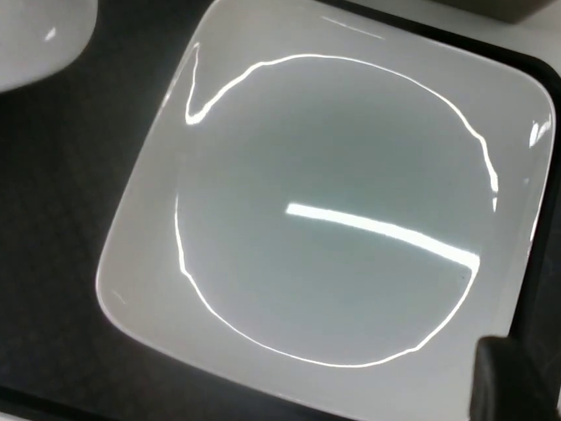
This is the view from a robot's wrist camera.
Since the black tray at (25, 154) won't move, the large white plate at (320, 241) must go to the left in the image to meet it.
The black tray at (25, 154) is the target; the vertical direction the large white plate at (320, 241) needs to travel in the image is up.
